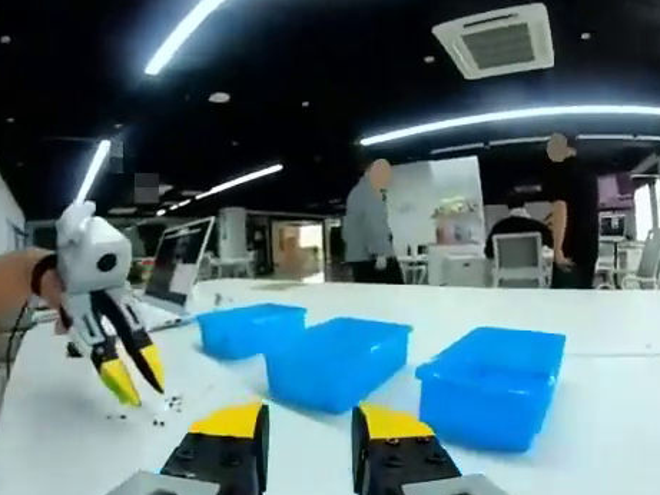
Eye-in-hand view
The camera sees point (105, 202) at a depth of 168 in.
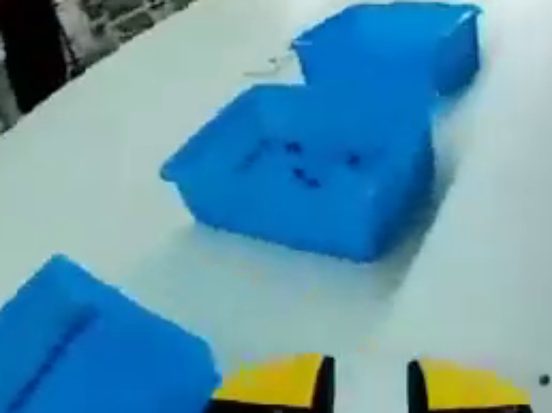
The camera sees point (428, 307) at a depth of 9 in.
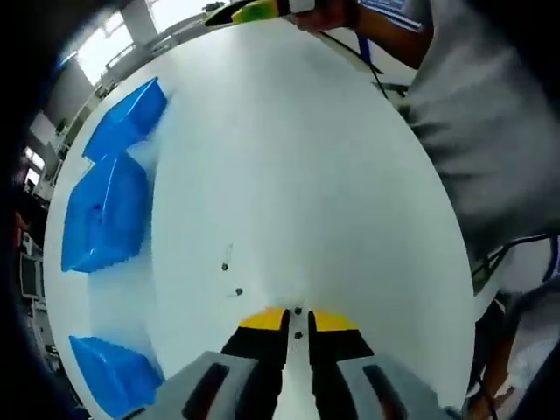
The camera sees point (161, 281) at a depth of 5 in.
